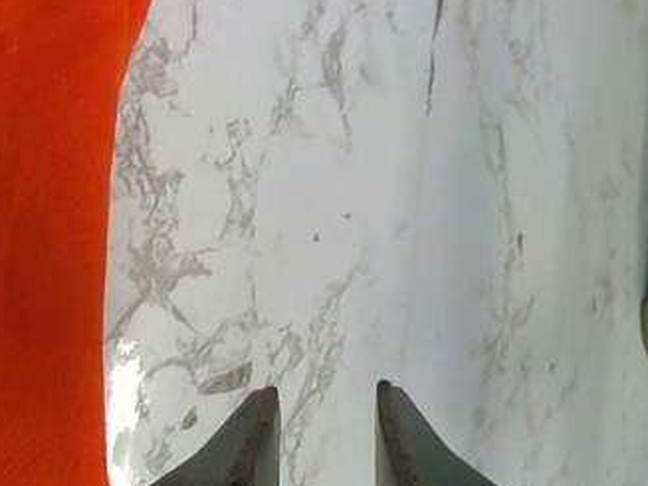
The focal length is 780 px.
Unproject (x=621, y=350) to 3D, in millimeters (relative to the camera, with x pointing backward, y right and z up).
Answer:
(-599, 233, -84)

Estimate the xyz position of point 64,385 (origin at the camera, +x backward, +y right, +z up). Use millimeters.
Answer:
(-164, -55, -31)

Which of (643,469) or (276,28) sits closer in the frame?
(276,28)

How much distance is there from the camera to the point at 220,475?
0.098 metres

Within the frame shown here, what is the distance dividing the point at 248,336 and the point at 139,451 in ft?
0.198

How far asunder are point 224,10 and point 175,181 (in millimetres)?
65

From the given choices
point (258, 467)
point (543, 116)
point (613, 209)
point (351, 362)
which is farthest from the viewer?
point (613, 209)

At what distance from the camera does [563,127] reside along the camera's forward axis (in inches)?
19.92

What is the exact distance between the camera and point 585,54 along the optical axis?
533 mm

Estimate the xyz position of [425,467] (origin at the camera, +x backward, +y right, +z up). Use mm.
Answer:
(-101, 13, -30)

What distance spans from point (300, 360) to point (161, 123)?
0.109 m

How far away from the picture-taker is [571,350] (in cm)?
52.2

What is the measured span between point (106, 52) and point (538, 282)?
1.184 feet

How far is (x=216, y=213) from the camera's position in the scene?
27.7 centimetres

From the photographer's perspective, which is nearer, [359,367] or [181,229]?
[181,229]

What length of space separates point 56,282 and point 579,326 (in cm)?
43.9

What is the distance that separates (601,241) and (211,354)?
0.376 meters

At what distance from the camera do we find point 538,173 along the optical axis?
18.82 inches

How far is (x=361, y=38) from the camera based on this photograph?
342 millimetres

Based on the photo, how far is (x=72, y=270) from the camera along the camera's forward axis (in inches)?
6.59

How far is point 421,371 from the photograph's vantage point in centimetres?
37.8

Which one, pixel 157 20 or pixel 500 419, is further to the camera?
pixel 500 419

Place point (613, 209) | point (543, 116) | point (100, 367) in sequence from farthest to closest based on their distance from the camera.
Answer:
point (613, 209)
point (543, 116)
point (100, 367)
